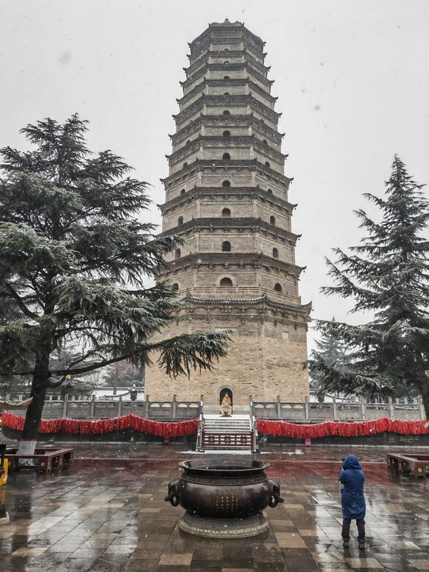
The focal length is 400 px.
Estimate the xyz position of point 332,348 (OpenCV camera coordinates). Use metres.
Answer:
(15.82, 8.34, 52.94)

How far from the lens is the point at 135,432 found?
18500 millimetres

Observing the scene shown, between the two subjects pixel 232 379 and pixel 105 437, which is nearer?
pixel 105 437

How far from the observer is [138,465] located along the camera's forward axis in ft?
40.6

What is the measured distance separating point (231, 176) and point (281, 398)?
14.7 meters

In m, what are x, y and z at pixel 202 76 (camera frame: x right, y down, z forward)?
(-0.90, -16.04, 30.27)

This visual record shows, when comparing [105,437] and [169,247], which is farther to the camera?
[105,437]

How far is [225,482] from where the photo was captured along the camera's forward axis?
5.75 meters

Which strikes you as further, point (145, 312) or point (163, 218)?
point (163, 218)

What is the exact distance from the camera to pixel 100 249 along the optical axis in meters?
12.0

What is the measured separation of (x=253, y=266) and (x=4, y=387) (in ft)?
50.0

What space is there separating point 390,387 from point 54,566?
11207 millimetres

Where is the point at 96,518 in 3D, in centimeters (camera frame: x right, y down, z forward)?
(-198, 389, 661)

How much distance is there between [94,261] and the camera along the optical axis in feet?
41.7

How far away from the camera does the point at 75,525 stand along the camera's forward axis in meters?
6.25

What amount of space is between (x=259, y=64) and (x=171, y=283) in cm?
1959

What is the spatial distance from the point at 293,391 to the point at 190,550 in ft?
61.8

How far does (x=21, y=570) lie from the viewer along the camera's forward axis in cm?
455

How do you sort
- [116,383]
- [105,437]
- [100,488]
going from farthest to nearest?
[116,383] > [105,437] > [100,488]

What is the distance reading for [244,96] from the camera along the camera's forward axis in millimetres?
28609

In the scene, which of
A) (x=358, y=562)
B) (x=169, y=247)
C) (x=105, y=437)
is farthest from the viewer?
(x=105, y=437)

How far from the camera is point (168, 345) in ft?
36.9

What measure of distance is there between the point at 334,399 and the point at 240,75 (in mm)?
23974
